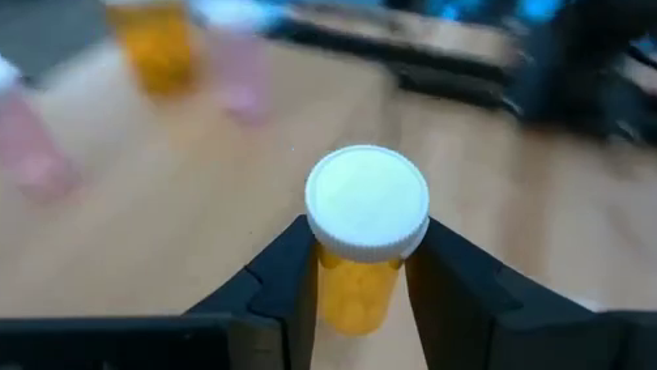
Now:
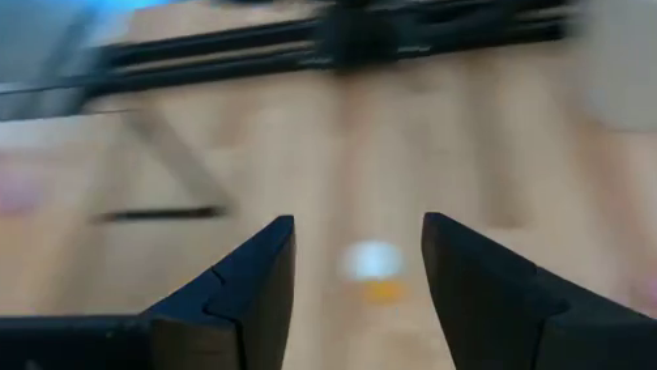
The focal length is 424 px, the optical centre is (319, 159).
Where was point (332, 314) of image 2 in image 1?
out of view
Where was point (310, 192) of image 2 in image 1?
[477, 231]
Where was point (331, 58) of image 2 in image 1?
[522, 107]
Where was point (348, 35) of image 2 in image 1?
[552, 90]
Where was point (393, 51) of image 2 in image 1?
[595, 123]
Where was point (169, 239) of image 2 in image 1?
hidden
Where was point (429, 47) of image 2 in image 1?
[635, 134]
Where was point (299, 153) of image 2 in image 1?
[469, 187]
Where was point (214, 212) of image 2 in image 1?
hidden
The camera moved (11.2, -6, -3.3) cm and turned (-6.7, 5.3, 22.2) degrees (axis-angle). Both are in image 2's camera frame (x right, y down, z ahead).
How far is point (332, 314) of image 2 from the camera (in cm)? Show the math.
Same point in image 1: out of view, so can't triangulate
Depth by eye ≈ 32.7 cm
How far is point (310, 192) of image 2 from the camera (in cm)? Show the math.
Same point in image 1: (477, 231)
Lens distortion: small
With the camera's turn undone = (477, 231) rotated by (6.7, -5.3, -22.2) degrees = (439, 125)
Shift in x = 439 - 310 = 129 px
Pixels from centre = 439 - 319 = 120 px
Depth = (focal length * move right - pixels from centre * move ahead) / shift = (424 * 11.2 - 120 * (-3.3)) / 129 = (4748.8 - (-396)) / 129 = 5144.8 / 129 = 39.9 cm
